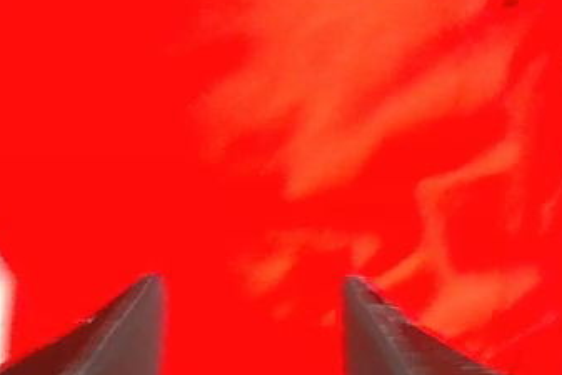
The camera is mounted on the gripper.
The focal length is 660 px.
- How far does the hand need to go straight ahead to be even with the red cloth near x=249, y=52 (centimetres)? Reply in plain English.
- The remaining forward travel before the fingers are even with the red cloth near x=249, y=52 is 8.6cm.
